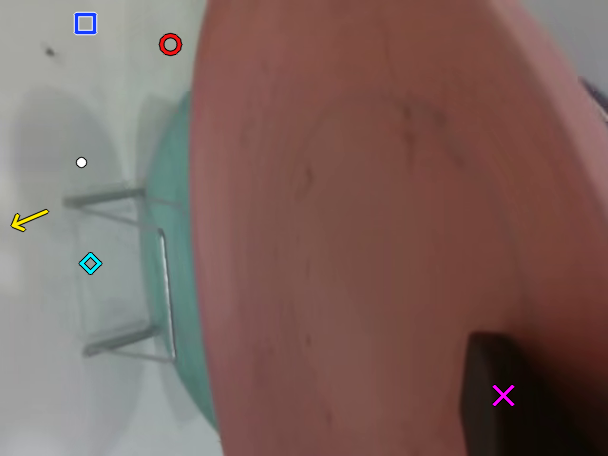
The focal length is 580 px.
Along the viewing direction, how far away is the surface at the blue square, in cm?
33.0
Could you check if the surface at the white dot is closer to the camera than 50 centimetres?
Yes.
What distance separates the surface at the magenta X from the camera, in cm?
9.8
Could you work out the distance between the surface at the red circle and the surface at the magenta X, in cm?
32.3
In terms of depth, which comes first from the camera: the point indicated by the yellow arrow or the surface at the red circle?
point indicated by the yellow arrow
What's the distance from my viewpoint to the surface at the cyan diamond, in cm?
33.3
